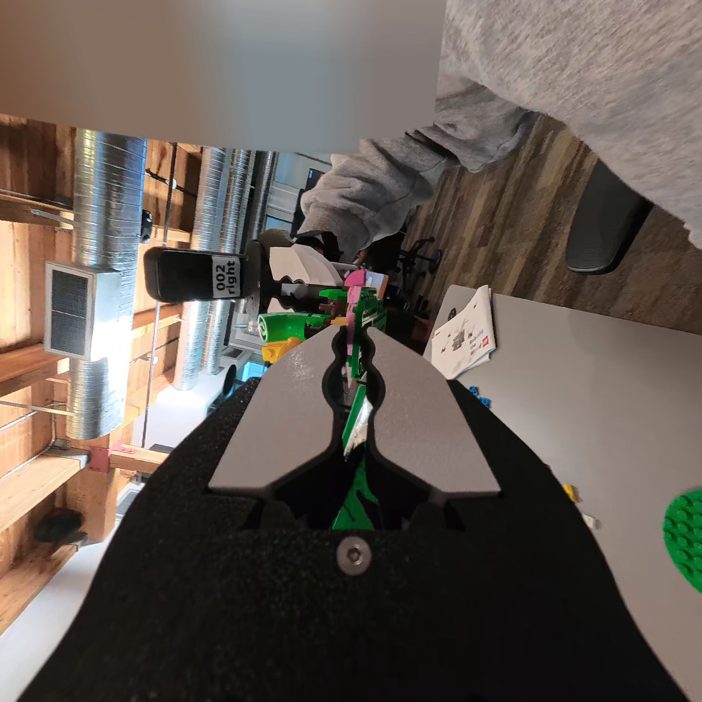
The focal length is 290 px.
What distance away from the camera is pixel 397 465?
0.068 m

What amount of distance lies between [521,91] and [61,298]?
9.614 feet

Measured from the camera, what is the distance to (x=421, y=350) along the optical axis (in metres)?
2.061

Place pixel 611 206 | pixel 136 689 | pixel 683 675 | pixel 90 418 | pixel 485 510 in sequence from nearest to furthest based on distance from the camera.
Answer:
pixel 136 689, pixel 485 510, pixel 683 675, pixel 611 206, pixel 90 418

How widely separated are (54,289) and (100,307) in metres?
0.283

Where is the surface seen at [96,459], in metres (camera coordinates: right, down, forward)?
(-2.867, 1.216, 3.316)

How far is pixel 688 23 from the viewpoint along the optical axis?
0.106 metres

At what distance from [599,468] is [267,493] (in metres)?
0.305

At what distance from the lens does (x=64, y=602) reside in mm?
3059

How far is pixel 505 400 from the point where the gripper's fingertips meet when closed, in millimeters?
326

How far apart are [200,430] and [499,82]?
23.7 centimetres

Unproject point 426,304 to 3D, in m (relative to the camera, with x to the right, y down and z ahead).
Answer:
(0.756, -0.469, 2.964)

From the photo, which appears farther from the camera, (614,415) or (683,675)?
(614,415)

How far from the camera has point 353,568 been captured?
49 mm

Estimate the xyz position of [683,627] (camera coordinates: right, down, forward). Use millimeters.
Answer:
(203, 168, 179)

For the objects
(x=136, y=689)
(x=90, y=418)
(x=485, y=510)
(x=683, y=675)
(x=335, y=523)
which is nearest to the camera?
(x=136, y=689)

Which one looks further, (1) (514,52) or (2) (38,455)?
(2) (38,455)

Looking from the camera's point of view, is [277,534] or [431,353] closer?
[277,534]

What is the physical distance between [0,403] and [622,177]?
146.50 inches

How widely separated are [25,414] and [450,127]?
4.145 metres

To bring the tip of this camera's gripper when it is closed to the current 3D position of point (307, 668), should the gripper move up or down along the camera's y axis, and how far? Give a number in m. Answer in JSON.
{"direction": "down", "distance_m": 0.051}

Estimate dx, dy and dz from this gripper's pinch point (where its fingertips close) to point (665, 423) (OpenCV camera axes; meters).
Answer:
(0.228, 0.062, 0.070)

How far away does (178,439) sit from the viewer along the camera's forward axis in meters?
4.902

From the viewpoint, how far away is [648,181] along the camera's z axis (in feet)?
0.530

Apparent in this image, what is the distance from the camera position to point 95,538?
3.623 m

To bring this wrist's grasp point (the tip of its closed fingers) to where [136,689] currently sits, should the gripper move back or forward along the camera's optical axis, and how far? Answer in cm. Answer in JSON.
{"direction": "back", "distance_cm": 10.7}

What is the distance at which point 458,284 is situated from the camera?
234.2cm
